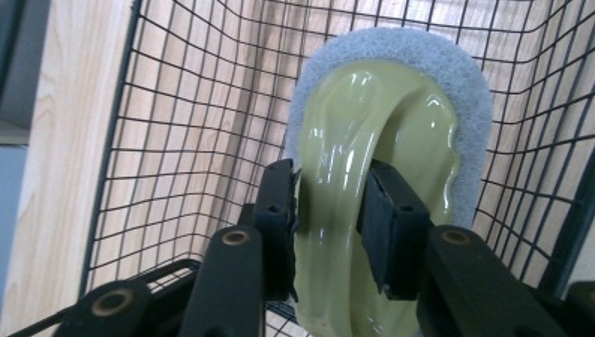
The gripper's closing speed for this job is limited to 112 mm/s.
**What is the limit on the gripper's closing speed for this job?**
The closing speed is limited to 112 mm/s.

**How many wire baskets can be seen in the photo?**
There is one wire basket.

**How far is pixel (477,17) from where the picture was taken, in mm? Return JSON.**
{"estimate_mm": 146}

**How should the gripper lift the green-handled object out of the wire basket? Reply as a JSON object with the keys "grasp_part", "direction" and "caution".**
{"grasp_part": "handle", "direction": "straight up out of the basket", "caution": "avoid catching the wire sides"}

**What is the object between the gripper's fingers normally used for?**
It is normally used for scrubbing surfaces clean.

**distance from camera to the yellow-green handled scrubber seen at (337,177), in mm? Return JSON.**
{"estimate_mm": 91}

